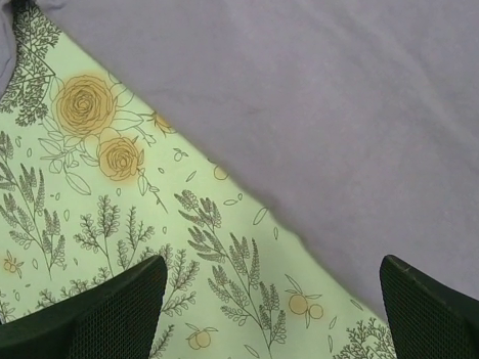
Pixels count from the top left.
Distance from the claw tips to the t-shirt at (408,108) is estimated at 13.5 cm.
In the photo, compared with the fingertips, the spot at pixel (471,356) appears lower.
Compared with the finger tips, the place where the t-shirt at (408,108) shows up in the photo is higher.
